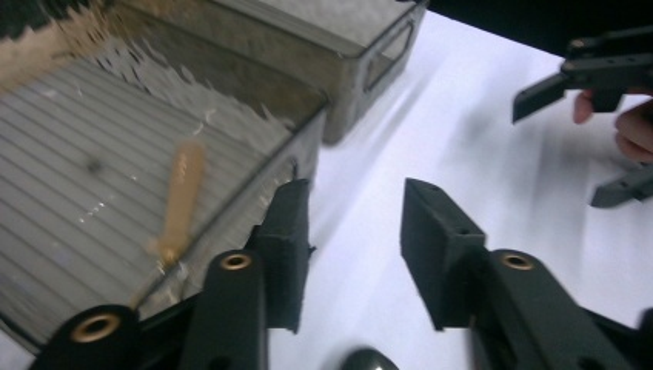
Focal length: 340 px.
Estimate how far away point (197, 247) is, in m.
0.121
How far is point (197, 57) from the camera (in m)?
0.212
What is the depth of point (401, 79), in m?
0.327
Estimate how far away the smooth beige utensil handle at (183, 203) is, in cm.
20.9
